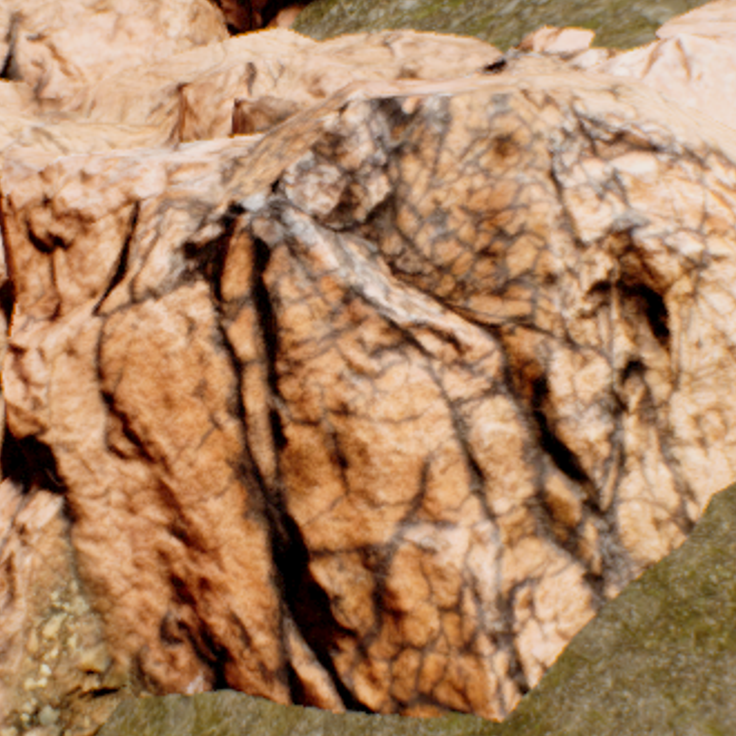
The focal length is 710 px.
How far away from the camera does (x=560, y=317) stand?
10.5 m

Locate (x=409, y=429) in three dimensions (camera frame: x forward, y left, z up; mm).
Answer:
(10539, -557, -871)

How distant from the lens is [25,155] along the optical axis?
2531 centimetres

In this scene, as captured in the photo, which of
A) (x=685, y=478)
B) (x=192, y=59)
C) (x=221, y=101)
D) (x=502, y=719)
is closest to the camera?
(x=502, y=719)

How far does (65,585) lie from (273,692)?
4.16 m

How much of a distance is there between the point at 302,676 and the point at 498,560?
3.73 meters

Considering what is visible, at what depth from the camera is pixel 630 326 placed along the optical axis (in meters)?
11.1

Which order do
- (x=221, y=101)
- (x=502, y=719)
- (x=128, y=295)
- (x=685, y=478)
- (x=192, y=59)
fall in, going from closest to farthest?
1. (x=502, y=719)
2. (x=685, y=478)
3. (x=128, y=295)
4. (x=221, y=101)
5. (x=192, y=59)

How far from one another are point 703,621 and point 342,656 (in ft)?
16.6

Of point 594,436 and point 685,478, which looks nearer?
point 594,436

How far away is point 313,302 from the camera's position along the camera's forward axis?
1077 centimetres

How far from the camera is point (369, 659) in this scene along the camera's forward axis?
10.9 m

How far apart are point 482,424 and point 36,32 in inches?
1625

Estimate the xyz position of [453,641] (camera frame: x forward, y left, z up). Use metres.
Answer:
(10.41, -1.16, -3.83)

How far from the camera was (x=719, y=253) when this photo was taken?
1135cm

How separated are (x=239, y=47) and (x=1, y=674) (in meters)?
29.8

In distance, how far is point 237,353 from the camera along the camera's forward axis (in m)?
11.4

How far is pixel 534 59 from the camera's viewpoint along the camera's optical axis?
1809 cm

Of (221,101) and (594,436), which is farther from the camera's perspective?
(221,101)

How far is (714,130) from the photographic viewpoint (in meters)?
13.1

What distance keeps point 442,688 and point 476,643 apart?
919 mm

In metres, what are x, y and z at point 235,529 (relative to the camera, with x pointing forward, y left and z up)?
(11.62, 2.21, -2.62)

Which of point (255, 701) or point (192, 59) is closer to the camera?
point (255, 701)
